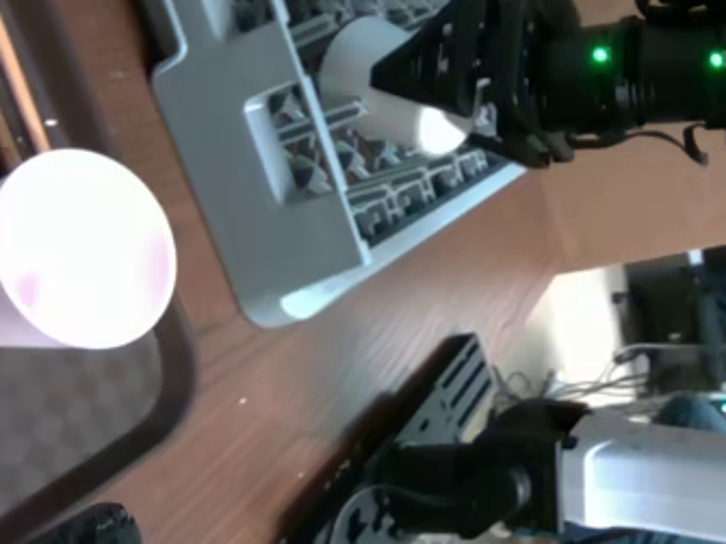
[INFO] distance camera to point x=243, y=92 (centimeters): 40
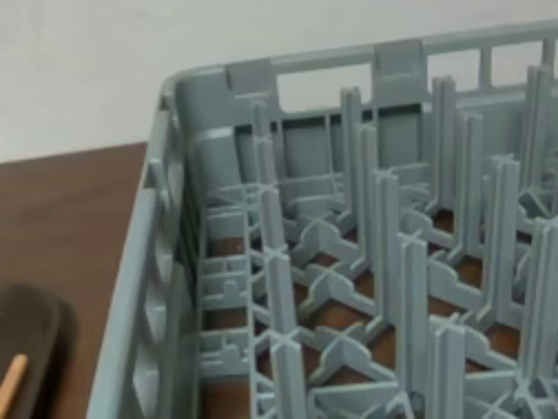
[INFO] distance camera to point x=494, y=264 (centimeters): 35
